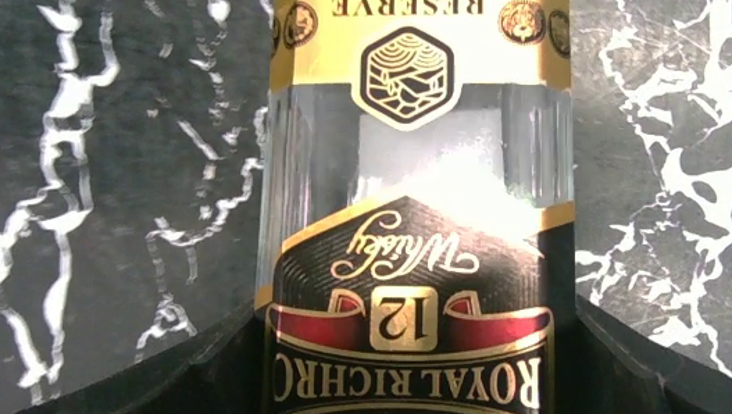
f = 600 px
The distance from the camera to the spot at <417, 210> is 10.9 centimeters.
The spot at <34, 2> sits 22.1 centimeters from the camera.
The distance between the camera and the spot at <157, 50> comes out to 21.4 centimeters.
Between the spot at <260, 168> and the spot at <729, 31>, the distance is 15.7 centimeters.
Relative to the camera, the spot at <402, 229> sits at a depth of 10.9 centimeters.
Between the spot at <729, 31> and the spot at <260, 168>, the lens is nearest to the spot at <729, 31>.
